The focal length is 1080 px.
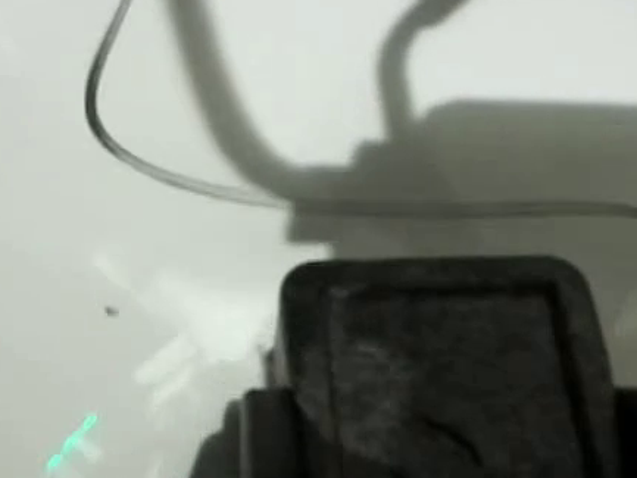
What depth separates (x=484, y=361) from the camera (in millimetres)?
166

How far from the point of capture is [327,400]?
0.158m

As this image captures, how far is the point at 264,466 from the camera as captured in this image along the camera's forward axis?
0.137 metres

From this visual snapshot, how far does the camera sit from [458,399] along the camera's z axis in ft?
0.529

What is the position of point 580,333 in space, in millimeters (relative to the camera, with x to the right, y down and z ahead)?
(41, 15, 169)

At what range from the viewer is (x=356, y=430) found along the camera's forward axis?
0.156 metres

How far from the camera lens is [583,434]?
0.159m

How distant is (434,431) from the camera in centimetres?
15.7

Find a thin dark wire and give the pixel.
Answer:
(91, 91)

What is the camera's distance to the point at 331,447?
0.504ft
